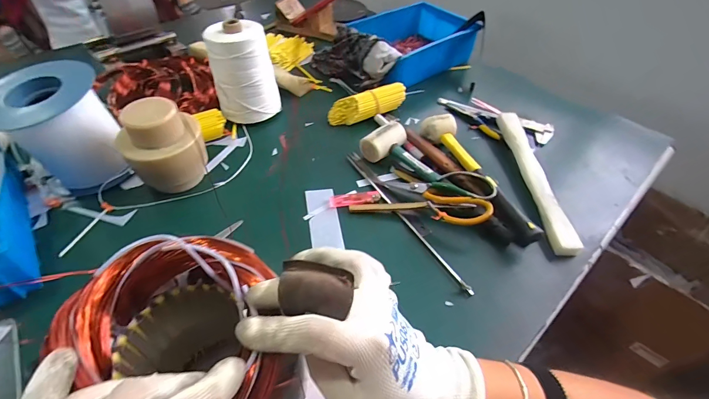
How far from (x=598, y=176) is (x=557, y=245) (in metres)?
0.228

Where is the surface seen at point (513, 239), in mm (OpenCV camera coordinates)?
(224, 57, 484)

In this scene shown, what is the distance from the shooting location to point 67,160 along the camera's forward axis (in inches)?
20.08

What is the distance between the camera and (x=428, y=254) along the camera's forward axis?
476 mm

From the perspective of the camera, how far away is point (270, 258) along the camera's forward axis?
47.0 centimetres

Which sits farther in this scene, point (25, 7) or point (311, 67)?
point (25, 7)

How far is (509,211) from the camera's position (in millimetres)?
493

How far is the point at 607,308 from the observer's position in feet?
3.219

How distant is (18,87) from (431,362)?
2.059 feet

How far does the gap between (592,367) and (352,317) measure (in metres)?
1.240

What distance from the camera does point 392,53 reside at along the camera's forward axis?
685 mm

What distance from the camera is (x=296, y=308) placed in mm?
207

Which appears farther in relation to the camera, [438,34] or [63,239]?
[438,34]

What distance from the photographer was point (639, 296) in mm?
894

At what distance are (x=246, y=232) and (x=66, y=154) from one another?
0.943ft

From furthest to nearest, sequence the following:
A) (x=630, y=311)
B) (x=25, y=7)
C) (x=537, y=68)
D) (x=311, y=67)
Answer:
(x=537, y=68)
(x=25, y=7)
(x=630, y=311)
(x=311, y=67)

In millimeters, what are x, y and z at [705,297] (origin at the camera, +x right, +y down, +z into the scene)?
(1122, 313, 1095)

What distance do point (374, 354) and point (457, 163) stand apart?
0.446 meters

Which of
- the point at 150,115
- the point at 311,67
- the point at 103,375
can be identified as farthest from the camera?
the point at 311,67

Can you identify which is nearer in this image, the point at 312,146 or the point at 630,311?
the point at 312,146

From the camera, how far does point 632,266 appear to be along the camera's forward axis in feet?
2.822

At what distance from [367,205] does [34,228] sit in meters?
0.473

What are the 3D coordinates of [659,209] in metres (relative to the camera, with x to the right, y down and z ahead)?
(0.946, 0.032, 1.060)
